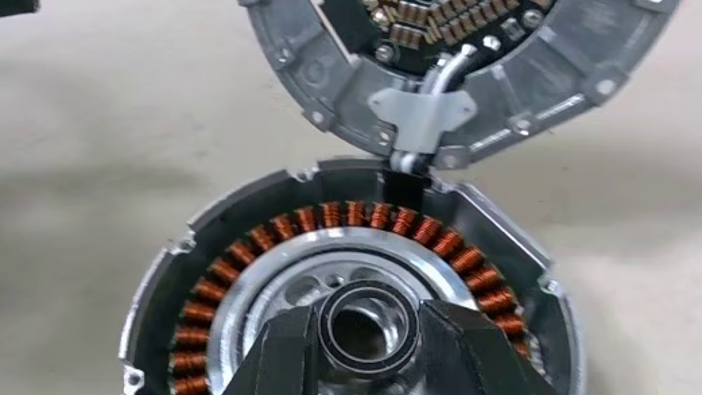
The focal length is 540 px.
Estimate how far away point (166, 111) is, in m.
0.197
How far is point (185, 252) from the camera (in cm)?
12.4
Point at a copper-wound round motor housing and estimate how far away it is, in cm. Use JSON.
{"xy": [337, 231], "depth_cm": 12.6}
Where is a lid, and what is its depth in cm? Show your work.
Position in the image: (442, 49)
Edges: (266, 54), (643, 54)
Span in the image = 643 - 266 = 377 px
Real span ~ 7.8 cm
Depth = focal length * real span / span in the image = 540 * 7.8 / 377 = 11.2 cm
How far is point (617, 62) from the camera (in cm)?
10.3
